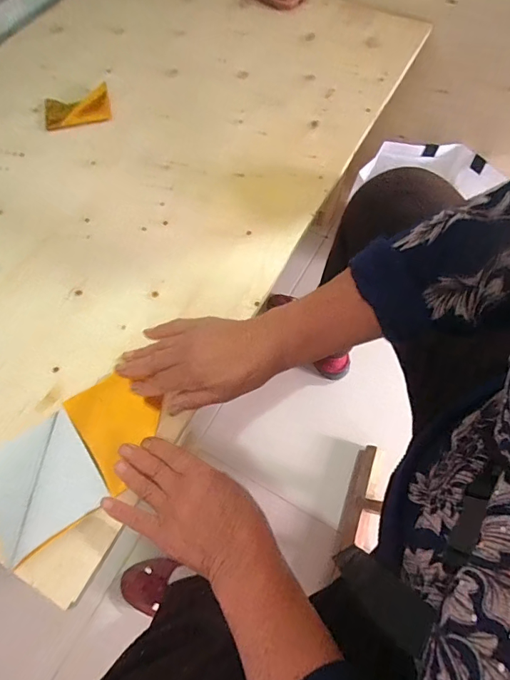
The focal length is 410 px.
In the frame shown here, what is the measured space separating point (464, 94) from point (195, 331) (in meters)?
0.791

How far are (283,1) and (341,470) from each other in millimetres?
900

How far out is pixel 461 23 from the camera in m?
0.736

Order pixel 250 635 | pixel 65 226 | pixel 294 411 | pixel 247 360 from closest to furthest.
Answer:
1. pixel 250 635
2. pixel 247 360
3. pixel 65 226
4. pixel 294 411

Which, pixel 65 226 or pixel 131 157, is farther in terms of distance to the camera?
pixel 131 157

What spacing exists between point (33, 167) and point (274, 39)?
46.5cm

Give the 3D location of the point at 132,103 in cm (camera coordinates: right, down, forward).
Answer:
(-19.4, -37.4, 64.3)

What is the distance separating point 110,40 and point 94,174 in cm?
34.0

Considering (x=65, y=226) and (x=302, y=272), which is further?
(x=302, y=272)

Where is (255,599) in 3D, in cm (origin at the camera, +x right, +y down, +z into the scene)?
(0.0, 18.3, 28.4)

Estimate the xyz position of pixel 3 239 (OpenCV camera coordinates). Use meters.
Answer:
(-0.324, -0.130, 0.524)

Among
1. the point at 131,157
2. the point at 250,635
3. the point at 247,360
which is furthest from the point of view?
the point at 131,157

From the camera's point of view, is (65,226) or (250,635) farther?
(65,226)

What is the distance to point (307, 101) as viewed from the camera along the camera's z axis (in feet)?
2.060

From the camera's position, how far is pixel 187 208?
53.8cm

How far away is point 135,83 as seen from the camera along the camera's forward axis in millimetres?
665

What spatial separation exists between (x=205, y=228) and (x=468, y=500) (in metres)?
0.415

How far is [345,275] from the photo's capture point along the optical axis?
1.125 feet

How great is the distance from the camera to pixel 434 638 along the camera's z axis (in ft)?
0.673

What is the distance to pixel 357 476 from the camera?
775 millimetres

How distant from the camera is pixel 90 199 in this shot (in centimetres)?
55.3

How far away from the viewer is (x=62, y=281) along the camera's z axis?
1.629 ft

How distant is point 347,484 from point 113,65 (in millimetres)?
863
